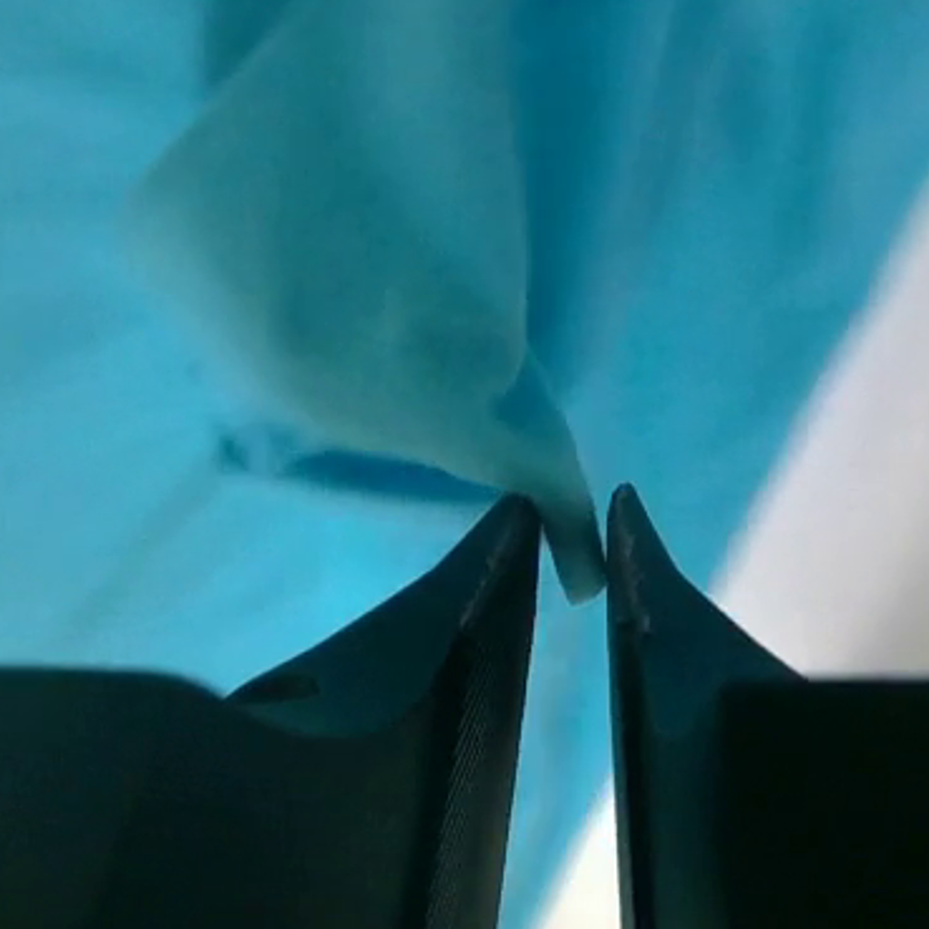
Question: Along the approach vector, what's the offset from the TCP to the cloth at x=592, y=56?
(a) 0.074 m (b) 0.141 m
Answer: a

